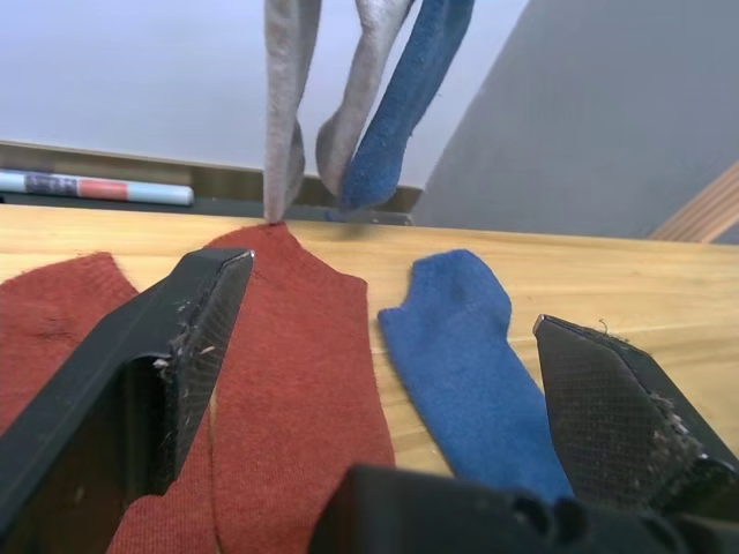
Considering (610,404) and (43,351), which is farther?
(43,351)

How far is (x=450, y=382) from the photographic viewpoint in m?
0.26

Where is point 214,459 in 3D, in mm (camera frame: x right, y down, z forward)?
(-68, 81, 196)

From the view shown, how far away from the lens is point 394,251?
33.4cm

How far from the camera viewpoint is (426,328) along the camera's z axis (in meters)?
0.28

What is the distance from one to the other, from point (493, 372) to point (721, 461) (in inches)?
8.37

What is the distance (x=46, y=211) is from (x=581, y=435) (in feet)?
0.96

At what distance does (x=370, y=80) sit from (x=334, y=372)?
15.4 cm

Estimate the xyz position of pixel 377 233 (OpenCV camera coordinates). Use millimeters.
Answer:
(6, -31, 343)

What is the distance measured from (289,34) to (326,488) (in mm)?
207

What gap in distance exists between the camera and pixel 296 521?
0.18 meters

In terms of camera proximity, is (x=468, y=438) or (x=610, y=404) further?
(x=468, y=438)

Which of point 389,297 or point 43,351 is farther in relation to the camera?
point 389,297

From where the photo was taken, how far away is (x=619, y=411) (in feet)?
0.25

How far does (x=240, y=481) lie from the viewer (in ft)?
0.63

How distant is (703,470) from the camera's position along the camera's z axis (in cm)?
6.2

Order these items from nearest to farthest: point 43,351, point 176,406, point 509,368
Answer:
point 176,406
point 43,351
point 509,368

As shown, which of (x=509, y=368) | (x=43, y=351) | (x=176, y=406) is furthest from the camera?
(x=509, y=368)

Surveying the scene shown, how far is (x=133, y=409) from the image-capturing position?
0.204 ft

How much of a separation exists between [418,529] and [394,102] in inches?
9.58

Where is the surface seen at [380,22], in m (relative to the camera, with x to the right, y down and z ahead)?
(0.005, -0.115, 0.205)

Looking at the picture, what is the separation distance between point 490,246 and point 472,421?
16.5cm

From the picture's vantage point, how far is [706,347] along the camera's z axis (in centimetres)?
34.8
